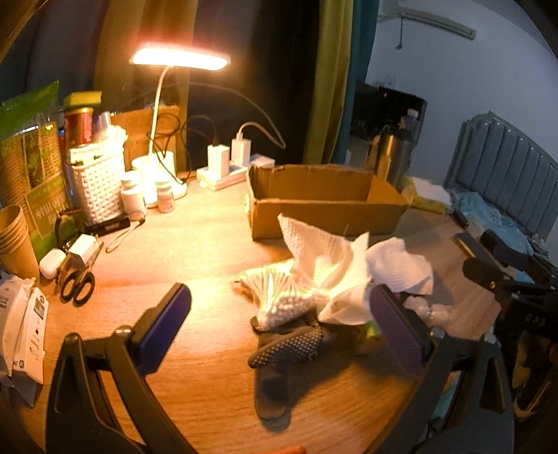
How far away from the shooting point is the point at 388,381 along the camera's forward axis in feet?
0.51

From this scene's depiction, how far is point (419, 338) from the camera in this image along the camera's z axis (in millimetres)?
61

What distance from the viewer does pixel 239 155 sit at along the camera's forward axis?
47.7cm

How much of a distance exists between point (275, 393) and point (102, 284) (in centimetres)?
23.6

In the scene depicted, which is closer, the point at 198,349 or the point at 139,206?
the point at 198,349

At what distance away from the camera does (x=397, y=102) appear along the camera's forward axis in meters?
1.42

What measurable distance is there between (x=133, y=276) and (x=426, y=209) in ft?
2.00

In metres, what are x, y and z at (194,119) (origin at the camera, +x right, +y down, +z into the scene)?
(-0.296, -0.376, 0.652)

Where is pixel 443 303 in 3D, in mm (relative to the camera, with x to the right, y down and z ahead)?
(238, 111, 232)

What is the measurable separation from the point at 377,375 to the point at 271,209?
0.23 metres

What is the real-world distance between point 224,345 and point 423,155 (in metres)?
2.25

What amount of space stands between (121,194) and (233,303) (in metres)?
0.25

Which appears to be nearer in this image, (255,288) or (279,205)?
(255,288)

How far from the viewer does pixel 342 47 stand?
749mm

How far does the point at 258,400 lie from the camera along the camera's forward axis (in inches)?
5.39

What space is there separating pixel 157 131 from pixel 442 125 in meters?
2.21

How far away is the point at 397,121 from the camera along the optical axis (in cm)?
147.6

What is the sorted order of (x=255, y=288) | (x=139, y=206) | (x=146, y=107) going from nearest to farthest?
(x=255, y=288) → (x=139, y=206) → (x=146, y=107)

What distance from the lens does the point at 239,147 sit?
46.8 centimetres

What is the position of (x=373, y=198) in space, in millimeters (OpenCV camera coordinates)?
(197, -60, 420)

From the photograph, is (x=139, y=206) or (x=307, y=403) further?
(x=139, y=206)

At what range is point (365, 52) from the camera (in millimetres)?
1137

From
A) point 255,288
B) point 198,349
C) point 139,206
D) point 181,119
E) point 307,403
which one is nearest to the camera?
point 307,403
